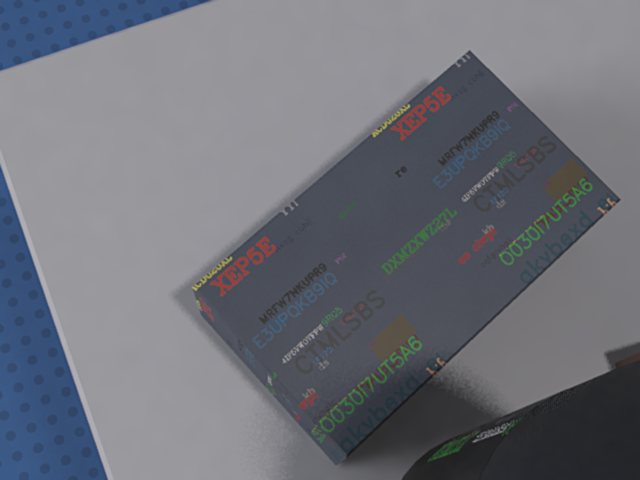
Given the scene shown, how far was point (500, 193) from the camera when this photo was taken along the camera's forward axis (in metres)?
0.34

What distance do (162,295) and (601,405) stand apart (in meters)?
0.22

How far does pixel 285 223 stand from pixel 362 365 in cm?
5.2

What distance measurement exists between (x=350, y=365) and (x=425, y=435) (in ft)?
0.20

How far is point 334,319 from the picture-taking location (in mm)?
323

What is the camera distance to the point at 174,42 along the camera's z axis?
0.40 metres

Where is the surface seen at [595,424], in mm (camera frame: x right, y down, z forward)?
(46, 31, 171)

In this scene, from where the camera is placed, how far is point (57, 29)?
1162mm

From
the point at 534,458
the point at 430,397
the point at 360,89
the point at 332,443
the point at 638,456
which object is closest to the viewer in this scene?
the point at 638,456

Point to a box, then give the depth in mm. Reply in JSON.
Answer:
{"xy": [401, 255], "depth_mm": 330}

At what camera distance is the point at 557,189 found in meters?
0.34

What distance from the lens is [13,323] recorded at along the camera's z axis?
3.517 ft

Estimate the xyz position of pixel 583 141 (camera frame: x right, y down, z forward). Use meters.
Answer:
(0.102, -0.038, 0.396)

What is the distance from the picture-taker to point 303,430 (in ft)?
1.19

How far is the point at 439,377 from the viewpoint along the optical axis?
369 mm

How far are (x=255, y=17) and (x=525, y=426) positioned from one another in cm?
24.6

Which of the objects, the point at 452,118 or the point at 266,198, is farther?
the point at 266,198

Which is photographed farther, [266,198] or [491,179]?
[266,198]
